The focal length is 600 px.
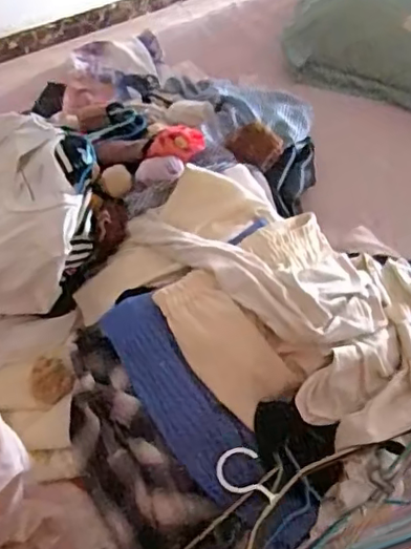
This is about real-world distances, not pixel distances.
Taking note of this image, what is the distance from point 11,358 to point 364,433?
20.71 inches

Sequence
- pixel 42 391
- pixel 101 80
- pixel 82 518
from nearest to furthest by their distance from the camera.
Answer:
pixel 82 518
pixel 42 391
pixel 101 80

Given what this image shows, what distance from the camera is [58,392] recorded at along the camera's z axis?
2.905 feet

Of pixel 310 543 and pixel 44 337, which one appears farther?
pixel 44 337

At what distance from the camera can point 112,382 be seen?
83.4cm

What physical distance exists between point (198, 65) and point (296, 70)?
229mm

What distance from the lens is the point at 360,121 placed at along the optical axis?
1.230 meters

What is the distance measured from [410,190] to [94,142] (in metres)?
0.601

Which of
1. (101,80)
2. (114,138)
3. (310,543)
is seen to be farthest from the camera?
(101,80)

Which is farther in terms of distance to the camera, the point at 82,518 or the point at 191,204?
the point at 191,204

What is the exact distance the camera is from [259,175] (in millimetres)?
1041

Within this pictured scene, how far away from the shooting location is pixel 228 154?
3.338 feet

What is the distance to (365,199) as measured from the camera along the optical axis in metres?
1.189

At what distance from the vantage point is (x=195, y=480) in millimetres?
754

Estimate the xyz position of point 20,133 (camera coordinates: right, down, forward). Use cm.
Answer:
(-32.2, -24.6, 112.2)

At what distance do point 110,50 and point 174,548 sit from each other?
1.018 m

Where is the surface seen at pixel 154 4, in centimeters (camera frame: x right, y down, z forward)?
(-17.5, -96.4, 225.3)

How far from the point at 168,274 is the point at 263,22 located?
0.787 meters

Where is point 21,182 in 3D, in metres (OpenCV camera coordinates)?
(-0.293, -0.147, 1.021)

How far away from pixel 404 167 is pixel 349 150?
0.115 m

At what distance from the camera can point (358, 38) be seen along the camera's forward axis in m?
1.238

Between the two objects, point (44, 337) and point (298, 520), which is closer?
point (298, 520)

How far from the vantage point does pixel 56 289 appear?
2.958ft
